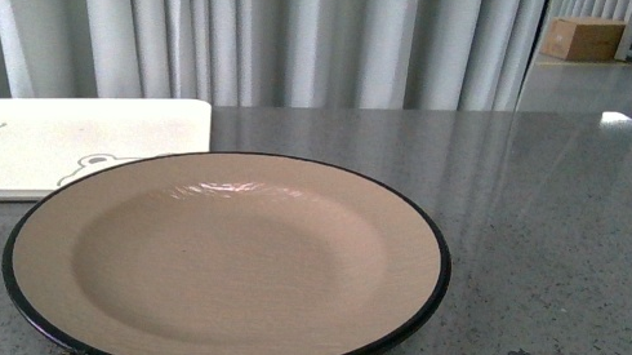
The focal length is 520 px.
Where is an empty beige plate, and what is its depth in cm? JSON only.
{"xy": [228, 257], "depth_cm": 31.4}
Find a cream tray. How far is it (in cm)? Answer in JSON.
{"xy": [12, 147], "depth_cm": 51.7}
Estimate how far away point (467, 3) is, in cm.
61.0
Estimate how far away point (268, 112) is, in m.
0.648
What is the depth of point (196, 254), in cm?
31.4
